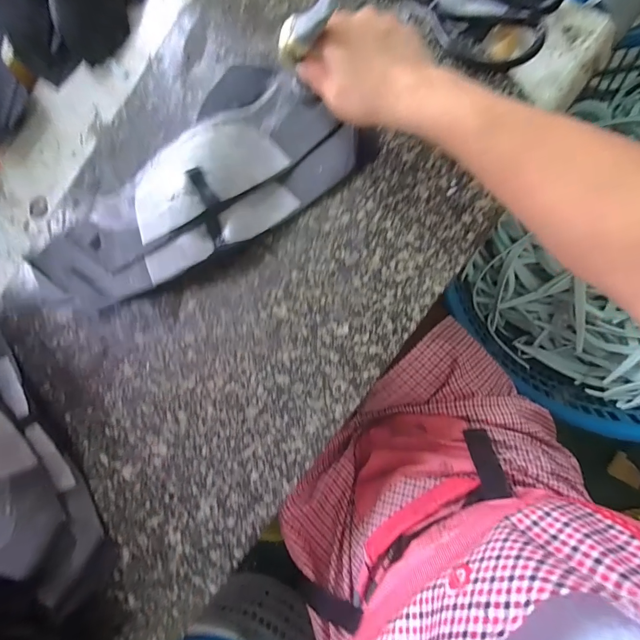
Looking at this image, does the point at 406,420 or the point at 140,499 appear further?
the point at 406,420

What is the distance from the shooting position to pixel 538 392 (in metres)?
0.479

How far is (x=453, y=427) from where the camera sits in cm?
40.2

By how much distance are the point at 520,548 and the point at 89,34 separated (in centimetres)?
59.3

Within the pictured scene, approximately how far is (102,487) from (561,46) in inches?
24.02

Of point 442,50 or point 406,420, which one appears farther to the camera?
point 406,420

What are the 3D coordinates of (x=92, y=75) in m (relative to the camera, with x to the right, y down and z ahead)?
(-0.263, -0.282, 0.401)

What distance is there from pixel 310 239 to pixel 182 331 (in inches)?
6.25

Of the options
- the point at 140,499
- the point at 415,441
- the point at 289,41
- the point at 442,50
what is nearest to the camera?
the point at 289,41

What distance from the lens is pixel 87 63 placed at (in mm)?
395

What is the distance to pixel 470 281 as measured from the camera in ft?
1.846

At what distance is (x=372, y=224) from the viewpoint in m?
0.321

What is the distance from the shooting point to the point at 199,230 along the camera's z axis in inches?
12.55

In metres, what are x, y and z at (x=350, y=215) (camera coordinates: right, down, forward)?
(0.029, -0.097, 0.325)

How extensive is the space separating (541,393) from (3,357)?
65.1 centimetres

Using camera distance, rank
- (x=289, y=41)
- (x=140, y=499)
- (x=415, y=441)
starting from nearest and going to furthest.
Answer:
(x=289, y=41) < (x=140, y=499) < (x=415, y=441)

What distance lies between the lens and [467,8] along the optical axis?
31.1 centimetres

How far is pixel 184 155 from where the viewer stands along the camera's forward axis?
0.977ft

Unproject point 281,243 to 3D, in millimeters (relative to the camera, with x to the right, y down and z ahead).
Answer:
(-37, -74, 335)

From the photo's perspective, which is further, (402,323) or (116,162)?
(116,162)

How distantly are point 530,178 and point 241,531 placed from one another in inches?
14.68

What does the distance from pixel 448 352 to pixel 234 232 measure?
0.280 meters

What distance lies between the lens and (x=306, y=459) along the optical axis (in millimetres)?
325
